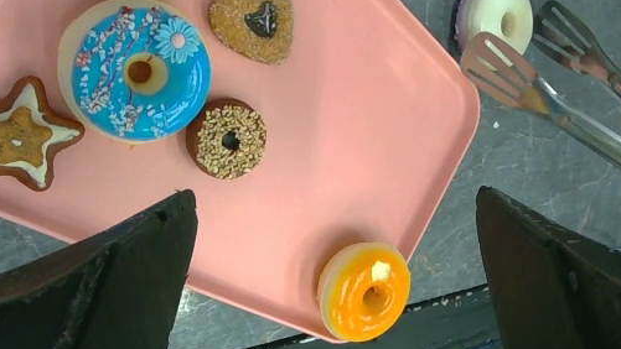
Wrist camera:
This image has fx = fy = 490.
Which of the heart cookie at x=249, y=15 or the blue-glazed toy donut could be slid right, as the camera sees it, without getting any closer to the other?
The heart cookie.
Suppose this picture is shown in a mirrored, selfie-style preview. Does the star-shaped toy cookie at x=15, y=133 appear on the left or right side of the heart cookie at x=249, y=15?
Right.
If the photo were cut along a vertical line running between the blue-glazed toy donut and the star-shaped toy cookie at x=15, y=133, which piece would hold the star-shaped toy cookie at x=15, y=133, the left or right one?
Left.
